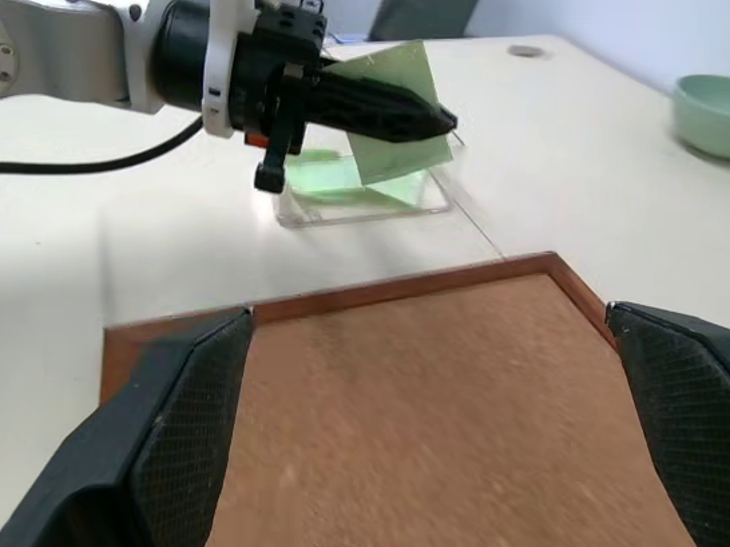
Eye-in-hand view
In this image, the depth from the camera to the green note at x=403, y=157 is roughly 11.8 inches.
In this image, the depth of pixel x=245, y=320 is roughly 3.9 inches.
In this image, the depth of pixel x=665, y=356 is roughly 3.2 inches.
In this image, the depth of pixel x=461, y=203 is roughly 17.8 inches.
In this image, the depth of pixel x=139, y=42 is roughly 9.2 inches.
